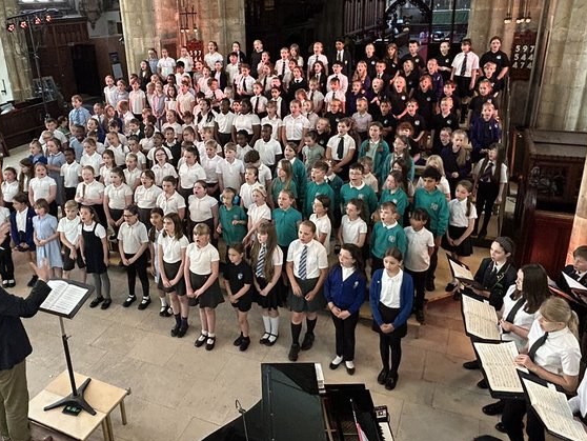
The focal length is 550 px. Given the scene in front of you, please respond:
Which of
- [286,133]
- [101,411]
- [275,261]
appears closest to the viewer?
[101,411]

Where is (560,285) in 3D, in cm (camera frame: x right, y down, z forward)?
(261, 62, 589)

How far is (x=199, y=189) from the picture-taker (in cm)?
658

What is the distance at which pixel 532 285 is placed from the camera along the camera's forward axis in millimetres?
4773

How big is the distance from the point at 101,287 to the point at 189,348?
1642mm

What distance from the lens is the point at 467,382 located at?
5923 mm

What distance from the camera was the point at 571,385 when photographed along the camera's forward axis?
436 centimetres

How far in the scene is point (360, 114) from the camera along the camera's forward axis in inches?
366

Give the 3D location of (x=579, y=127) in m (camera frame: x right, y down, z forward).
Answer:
(4.73, -1.60, 9.80)

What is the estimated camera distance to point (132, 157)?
26.9 ft

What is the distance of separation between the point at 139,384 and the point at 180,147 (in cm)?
457

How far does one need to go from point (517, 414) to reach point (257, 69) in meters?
9.23

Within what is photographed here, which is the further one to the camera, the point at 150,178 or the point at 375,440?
the point at 150,178

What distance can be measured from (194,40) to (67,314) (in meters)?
12.5

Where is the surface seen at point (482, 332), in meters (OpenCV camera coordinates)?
(1.48, 0.88, 4.71)

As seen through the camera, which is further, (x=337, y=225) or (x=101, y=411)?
(x=337, y=225)

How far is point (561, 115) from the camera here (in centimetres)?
979

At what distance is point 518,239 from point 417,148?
2.23m

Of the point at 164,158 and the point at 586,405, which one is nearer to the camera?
the point at 586,405

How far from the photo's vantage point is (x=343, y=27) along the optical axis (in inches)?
941

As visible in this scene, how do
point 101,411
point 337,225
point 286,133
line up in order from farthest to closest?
point 286,133
point 337,225
point 101,411

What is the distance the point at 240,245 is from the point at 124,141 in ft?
14.6

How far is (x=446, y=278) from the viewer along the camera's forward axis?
7887 millimetres
